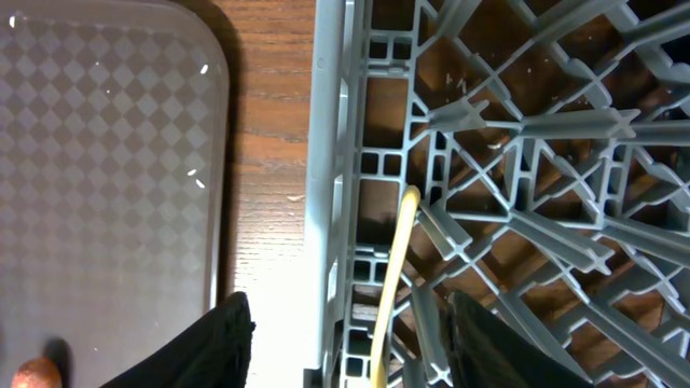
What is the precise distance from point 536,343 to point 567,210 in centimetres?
8.8

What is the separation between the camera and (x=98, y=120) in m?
0.238

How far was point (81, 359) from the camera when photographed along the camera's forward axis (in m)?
0.266

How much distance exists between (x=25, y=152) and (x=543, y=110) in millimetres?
347

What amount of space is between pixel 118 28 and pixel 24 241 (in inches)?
6.75

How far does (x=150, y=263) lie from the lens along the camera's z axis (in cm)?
24.9

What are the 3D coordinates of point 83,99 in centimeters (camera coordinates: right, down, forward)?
(-17.6, -6.3, 23.7)

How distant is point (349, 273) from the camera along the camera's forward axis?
0.211 m

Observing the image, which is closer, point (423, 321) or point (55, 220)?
point (423, 321)

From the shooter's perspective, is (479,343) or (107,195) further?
(107,195)

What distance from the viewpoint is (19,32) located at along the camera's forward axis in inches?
9.21

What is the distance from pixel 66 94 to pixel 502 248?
31.1cm

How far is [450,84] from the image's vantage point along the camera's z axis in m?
0.213

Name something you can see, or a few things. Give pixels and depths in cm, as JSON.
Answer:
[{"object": "yellow spoon", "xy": [394, 268], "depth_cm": 19.7}]

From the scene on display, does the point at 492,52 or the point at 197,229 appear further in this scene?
the point at 197,229

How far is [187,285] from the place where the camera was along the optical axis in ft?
0.816

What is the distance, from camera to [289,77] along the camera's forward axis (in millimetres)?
224

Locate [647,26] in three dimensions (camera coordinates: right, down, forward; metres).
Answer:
(0.156, -0.085, 0.178)
